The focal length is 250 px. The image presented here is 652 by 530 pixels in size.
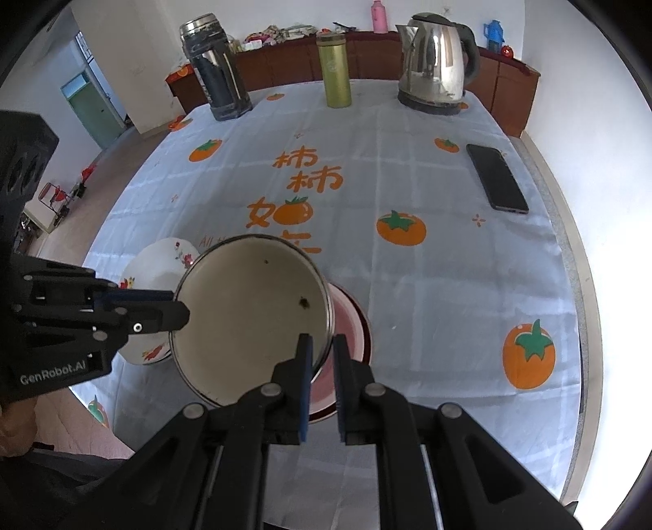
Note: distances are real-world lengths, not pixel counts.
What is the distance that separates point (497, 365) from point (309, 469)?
223 mm

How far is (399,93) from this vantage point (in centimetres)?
46.5

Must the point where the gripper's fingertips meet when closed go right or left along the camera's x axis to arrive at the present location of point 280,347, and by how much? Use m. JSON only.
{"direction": "left", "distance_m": 0.027}

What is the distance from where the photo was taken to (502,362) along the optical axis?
206mm

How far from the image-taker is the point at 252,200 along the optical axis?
36.9 cm

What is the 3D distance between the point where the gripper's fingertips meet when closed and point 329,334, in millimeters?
11

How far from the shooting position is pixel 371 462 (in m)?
0.189

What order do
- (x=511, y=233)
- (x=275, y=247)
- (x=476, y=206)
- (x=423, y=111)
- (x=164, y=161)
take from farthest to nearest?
(x=164, y=161)
(x=423, y=111)
(x=476, y=206)
(x=511, y=233)
(x=275, y=247)

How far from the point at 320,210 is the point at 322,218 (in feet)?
0.050

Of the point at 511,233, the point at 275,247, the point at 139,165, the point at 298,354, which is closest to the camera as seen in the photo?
the point at 298,354

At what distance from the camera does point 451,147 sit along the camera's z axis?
0.366 meters

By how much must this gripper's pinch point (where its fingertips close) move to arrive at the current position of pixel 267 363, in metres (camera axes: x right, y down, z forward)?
(-0.036, 0.021, 0.031)

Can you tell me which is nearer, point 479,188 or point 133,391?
point 133,391

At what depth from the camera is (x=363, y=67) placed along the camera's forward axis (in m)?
1.537

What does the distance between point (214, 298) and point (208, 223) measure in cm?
24.9

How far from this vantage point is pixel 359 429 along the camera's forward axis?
0.067 metres

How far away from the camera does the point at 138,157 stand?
8.379 ft

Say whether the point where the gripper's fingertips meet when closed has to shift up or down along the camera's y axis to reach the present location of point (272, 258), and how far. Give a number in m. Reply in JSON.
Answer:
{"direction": "up", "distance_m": 0.049}

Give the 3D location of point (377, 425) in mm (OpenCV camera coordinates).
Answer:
(19, 47, 68)

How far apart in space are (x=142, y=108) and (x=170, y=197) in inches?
151.82

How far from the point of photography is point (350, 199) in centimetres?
33.5

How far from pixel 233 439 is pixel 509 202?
423 mm

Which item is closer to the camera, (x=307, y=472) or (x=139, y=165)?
(x=307, y=472)

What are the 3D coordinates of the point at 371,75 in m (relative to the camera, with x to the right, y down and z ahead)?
(0.449, -1.751, 1.588)

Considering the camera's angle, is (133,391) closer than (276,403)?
No

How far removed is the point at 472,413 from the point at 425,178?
1.064 feet

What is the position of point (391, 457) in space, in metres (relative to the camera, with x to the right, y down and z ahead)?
(0.019, 0.046, 0.050)
